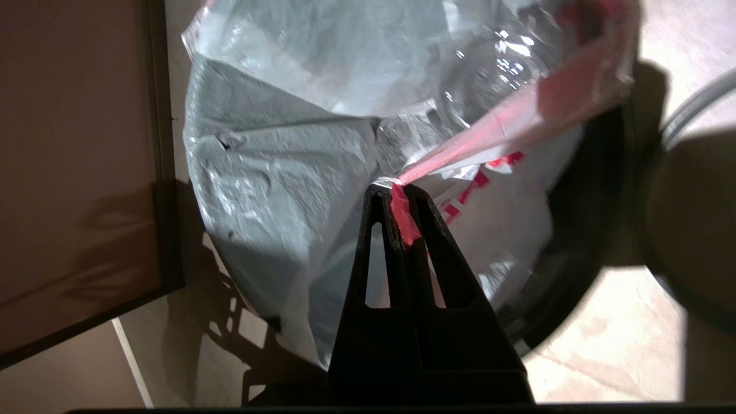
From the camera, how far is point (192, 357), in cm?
Approximately 88.0 cm.
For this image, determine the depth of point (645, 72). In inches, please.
Approximately 13.0 in.
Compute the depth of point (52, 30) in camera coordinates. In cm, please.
Approximately 52.8 cm.
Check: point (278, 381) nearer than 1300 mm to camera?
Yes.
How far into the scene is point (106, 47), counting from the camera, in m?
Approximately 0.591 m.
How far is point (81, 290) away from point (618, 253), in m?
Approximately 0.825 m.
